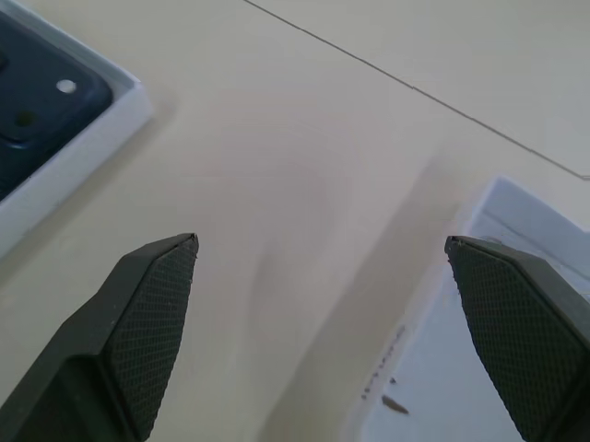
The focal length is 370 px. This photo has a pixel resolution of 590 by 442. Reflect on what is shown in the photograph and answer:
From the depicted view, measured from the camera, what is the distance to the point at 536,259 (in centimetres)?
7.5

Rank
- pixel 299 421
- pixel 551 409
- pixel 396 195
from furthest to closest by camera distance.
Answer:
pixel 396 195
pixel 299 421
pixel 551 409

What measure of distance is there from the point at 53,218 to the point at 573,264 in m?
0.220

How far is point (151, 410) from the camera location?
0.069 metres

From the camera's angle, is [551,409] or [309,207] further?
[309,207]

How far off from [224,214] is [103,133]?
0.060 m

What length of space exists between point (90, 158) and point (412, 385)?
0.506 feet

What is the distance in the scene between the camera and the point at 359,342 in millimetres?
140

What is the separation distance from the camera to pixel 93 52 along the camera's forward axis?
15.8 centimetres

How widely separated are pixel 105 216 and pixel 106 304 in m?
0.090

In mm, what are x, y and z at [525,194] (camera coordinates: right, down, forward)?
(101, -11, 155)

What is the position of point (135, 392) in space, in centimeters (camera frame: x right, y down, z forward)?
(-2.7, 3.1, 6.4)

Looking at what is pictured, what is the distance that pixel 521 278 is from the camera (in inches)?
2.78

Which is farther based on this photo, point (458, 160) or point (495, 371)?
point (458, 160)

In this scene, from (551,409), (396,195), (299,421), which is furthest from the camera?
(396,195)

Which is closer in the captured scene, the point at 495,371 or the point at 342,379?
the point at 495,371

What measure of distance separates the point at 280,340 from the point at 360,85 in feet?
0.443

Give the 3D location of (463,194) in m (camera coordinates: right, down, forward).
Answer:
(0.083, -0.012, 0.173)

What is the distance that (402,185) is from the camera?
0.561 feet

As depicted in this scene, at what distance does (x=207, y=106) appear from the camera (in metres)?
0.170

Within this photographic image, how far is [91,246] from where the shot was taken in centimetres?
13.9

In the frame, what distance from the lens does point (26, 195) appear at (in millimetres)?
136

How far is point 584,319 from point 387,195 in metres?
0.111
